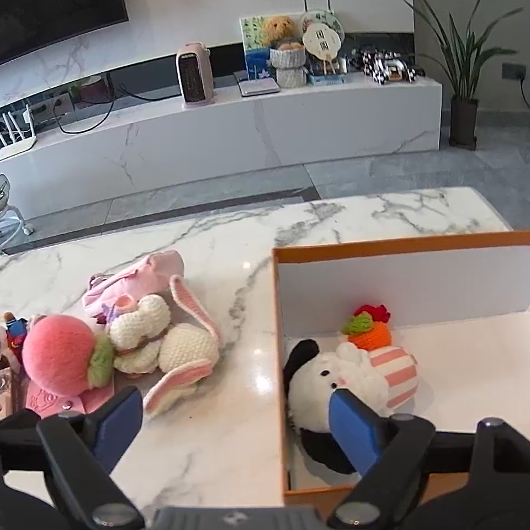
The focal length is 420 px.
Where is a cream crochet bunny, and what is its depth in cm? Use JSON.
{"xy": [184, 352], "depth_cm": 37.7}
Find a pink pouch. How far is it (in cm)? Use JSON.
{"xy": [150, 275], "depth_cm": 41.4}
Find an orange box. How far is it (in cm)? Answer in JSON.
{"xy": [513, 332], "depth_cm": 37.3}
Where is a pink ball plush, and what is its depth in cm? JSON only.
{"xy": [58, 347], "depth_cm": 34.9}
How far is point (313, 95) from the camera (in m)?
1.406
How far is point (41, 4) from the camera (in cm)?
116.9
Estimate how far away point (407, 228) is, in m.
0.537
